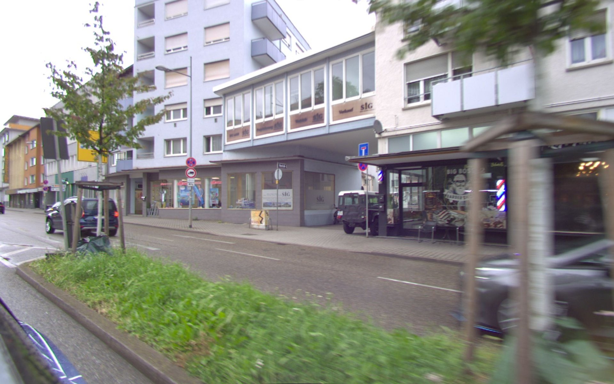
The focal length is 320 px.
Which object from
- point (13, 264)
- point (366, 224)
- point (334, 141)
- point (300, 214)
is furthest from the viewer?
point (300, 214)

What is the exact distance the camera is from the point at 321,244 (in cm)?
1238

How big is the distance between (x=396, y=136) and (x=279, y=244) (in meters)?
6.54

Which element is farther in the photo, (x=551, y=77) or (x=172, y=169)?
(x=172, y=169)

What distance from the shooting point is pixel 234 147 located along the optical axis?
21145mm

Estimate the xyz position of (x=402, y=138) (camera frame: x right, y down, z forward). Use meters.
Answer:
(4.19, -2.11, 13.28)

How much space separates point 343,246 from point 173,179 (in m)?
18.5

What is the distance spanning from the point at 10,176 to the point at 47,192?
118ft

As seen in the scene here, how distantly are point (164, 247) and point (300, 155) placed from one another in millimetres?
10544

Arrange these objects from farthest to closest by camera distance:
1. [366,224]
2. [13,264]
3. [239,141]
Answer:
[239,141]
[366,224]
[13,264]

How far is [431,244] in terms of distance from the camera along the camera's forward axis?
11874mm

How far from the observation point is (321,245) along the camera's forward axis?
1212cm

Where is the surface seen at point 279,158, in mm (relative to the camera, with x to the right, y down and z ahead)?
(-1422, -1931, 19541)

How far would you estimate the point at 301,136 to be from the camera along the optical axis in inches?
684

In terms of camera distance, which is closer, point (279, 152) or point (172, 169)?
point (279, 152)

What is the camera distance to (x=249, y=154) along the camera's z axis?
21.1m

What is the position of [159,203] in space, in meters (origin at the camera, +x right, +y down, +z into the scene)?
(-13.18, 1.08, 29.35)

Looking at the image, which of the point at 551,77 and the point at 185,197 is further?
the point at 185,197

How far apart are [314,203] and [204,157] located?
32.0ft

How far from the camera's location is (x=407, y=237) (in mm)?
13319

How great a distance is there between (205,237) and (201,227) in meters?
4.69

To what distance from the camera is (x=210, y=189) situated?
24.8m

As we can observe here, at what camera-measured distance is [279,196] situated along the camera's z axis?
66.1 feet
